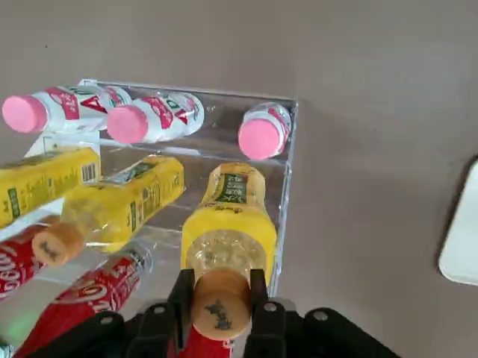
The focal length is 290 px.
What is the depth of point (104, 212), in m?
0.246
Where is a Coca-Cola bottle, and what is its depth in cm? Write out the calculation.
Location: (20, 265)
Edge pixels: (11, 237), (38, 270)
Size in pixels = √((38 - 11)² + (270 - 237)²) = 43 px
Actual size ≈ 4.2 cm
Distance from the camera = focal length · actual size / size in pixels = 290 · 4.2 / 43 = 28.3 cm
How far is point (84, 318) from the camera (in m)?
0.240
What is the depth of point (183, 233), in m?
0.181
